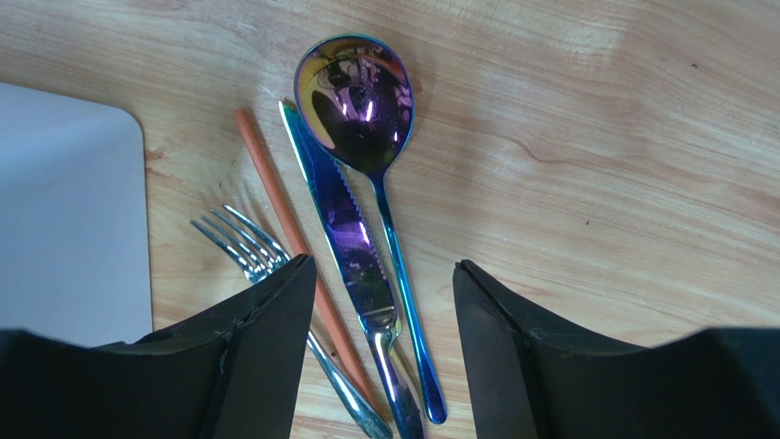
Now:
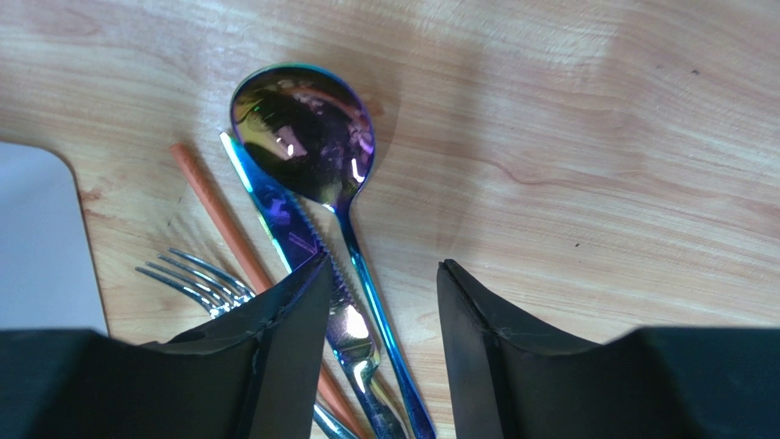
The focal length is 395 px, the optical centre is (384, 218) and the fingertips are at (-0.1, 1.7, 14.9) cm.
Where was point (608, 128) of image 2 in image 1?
[617, 113]
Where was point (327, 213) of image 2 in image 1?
[364, 180]
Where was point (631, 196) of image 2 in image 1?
[636, 178]
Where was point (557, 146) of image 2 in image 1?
[572, 127]
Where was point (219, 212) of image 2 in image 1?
[268, 175]
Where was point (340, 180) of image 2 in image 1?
[379, 150]
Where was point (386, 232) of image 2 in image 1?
[415, 202]
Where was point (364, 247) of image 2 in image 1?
[394, 216]
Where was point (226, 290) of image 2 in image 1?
[264, 251]
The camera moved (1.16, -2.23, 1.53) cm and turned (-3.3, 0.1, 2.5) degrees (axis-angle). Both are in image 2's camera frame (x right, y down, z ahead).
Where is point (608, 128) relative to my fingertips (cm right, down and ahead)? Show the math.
In image 1: (617, 113)
Lens distortion: small
With the camera's turn undone = (617, 113) rotated by (3.3, -0.1, -2.5) degrees = (615, 78)
Parallax in y = 78 − 128 = -50 px
Pixels from centre = 78 − 218 = -140 px
Depth = (focal length × move down − pixels from centre × move ahead) / parallax = (395 × (-2.23) − (-140) × 1.53) / (-50) = (-880.85 − (-214.2)) / (-50) = -666.65 / (-50) = 13.3 cm
Right of the camera = (x − centre x) × depth / focal length = (608 − 384) × 13.3 / 395 = 7.5 cm
Down from the camera = (y − centre y) × depth / focal length = (128 − 218) × 13.3 / 395 = -3.0 cm
Offset = (right, down, depth) − fingertips = (7.5, -3.0, 13.3) − (-0.1, 1.7, 14.9) = (7.6, -4.7, -1.6) cm
If I closed now, would that point be between the fingertips? no
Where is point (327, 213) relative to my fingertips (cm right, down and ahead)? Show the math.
In image 1: (364, 180)
Lens distortion: small
With the camera's turn undone = (364, 180) rotated by (3.3, -0.1, -2.5) degrees = (361, 158)
Parallax in y = 158 − 213 = -55 px
Pixels from centre = 158 − 218 = -60 px
Depth = (focal length × move down − pixels from centre × move ahead) / parallax = (395 × (-2.23) − (-60) × 1.53) / (-55) = (-880.85 − (-91.8)) / (-55) = -789.05 / (-55) = 14.3 cm
Right of the camera = (x − centre x) × depth / focal length = (327 − 384) × 14.3 / 395 = -2.1 cm
Down from the camera = (y − centre y) × depth / focal length = (213 − 218) × 14.3 / 395 = -0.2 cm
Offset = (right, down, depth) − fingertips = (-2.1, -0.2, 14.3) − (-0.1, 1.7, 14.9) = (-2.0, -1.9, -0.6) cm
If I closed now, would that point be between the fingertips? maybe
